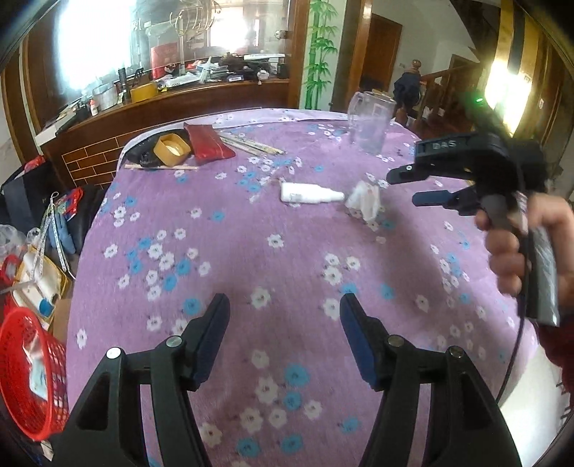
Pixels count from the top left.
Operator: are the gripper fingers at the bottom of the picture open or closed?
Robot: they're open, with a wide gap between them.
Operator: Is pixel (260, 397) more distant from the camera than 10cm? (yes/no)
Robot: Yes
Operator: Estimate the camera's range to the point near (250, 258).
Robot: Roughly 27.4cm
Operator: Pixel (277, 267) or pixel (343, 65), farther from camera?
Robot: Pixel (343, 65)
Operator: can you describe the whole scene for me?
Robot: a big table with a purple flowery cloth fills most of the view, with a white box, a crumpled white item, a clear jug and a few other bits toward its far side. two black gripper fingers poke in from the bottom, and on the right someone is holding a black handheld gripper device. behind the table there's a wooden counter with lots of stuff on it, and a red basket sits on the left.
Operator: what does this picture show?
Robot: it shows a flowery-cloth-covered table in a cluttered room, with black gripper fingers in front and a person on the right holding another gripper over the table.
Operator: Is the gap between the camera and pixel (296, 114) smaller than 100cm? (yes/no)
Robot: Yes
